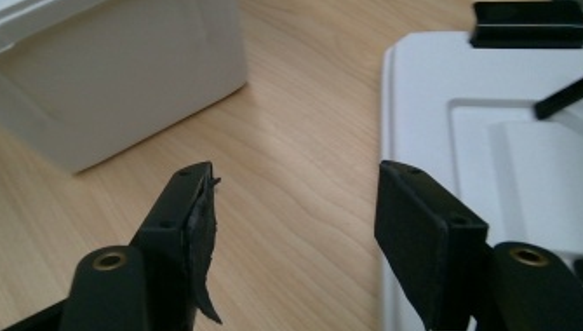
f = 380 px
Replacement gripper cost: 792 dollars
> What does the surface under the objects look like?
It is a light brown surface with a wood grain.
> Tell me the distance from the camera to the bin located at (107, 86). (in inches) Number only.
8.5
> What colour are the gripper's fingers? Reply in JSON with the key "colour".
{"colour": "black"}
> How much distance lies between the lid located at (420, 112) and the bin located at (107, 86), point to point? (in inches) Number only.
7.5
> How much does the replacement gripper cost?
792 dollars
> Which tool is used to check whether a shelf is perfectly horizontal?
A spirit level
> Estimate the distance between the camera and the lid located at (420, 112). (in inches) Number only.
9.6
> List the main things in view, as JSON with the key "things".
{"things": ["gripper fingers", "plastic box", "flat plastic object with a raised panel", "table-like surface"]}
